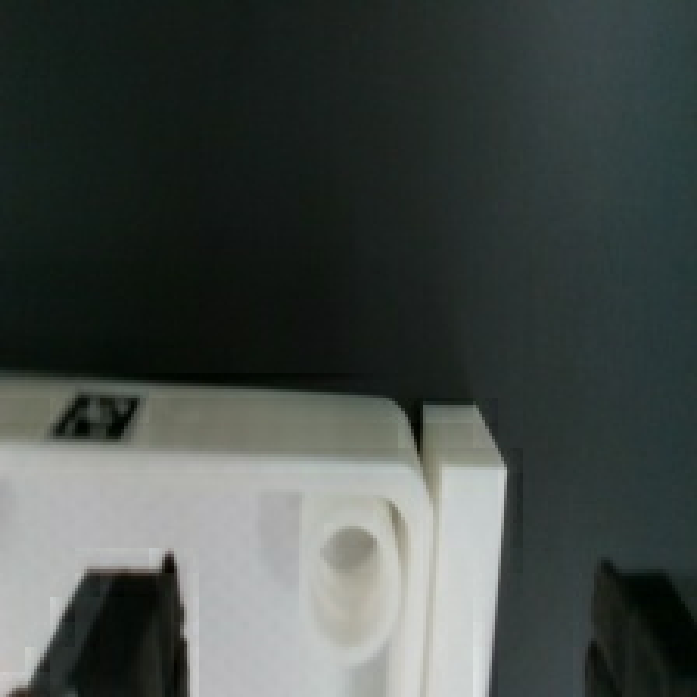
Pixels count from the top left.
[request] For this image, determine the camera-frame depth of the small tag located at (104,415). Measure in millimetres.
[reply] 155 millimetres
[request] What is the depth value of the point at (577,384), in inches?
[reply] 7.3 inches
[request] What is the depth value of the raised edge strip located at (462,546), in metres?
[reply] 0.163 metres
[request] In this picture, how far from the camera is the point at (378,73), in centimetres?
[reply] 16.1 centimetres
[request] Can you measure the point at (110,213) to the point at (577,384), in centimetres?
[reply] 16.9 centimetres
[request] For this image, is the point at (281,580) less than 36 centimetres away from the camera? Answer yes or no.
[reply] Yes
